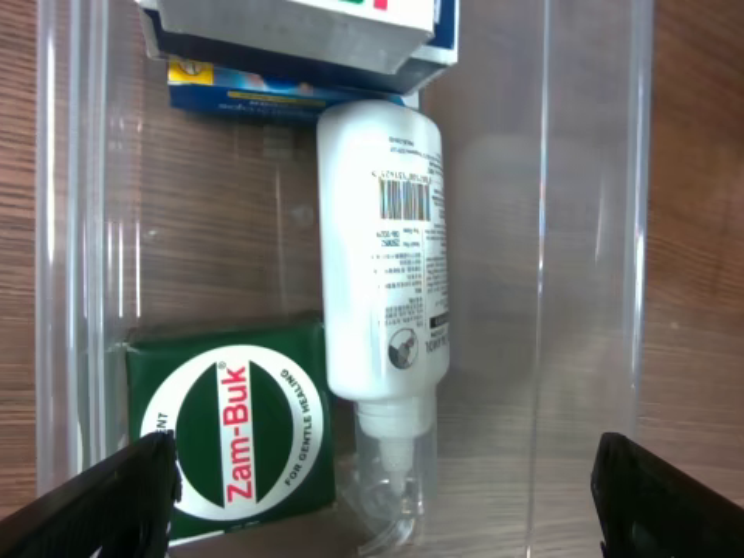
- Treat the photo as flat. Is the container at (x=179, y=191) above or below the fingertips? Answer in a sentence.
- The container at (x=179, y=191) appears above the fingertips in the photo.
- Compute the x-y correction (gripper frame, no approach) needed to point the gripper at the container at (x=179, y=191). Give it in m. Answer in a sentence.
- To center the container at (x=179, y=191) on the tool axis, the gripper moves 0.073 m to the left and 0.023 m up.
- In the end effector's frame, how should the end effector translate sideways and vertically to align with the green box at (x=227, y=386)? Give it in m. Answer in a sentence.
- To line the gripper up with the green box at (x=227, y=386) in its own frame, it should move 0.048 m to the left and 0.022 m down.
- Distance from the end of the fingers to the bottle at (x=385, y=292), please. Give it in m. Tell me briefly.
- Around 0.067 m, I'd say.
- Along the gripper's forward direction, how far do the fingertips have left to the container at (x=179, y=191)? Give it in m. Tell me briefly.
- About 0.100 m.
